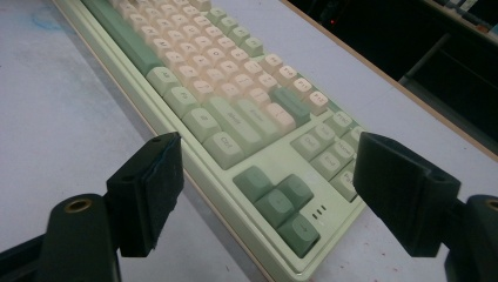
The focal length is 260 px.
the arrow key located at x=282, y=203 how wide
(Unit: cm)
approx. 1.6 centimeters
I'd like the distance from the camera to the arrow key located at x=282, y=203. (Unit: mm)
approx. 144 millimeters
